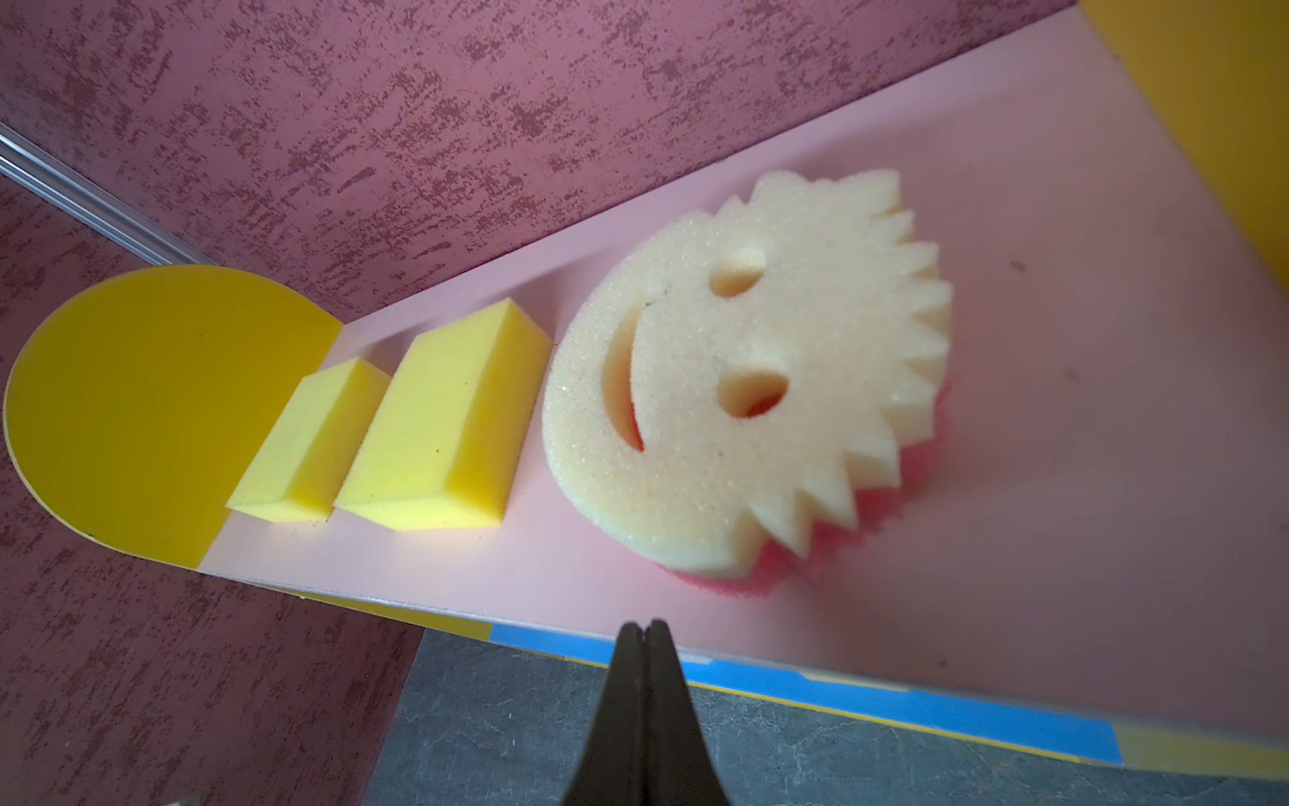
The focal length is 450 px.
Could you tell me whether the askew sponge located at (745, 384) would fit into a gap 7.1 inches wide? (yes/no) yes
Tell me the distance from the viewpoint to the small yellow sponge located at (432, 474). about 0.164 meters
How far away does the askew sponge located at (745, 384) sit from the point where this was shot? about 0.108 meters
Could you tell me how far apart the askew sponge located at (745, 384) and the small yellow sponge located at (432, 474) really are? about 0.118 meters
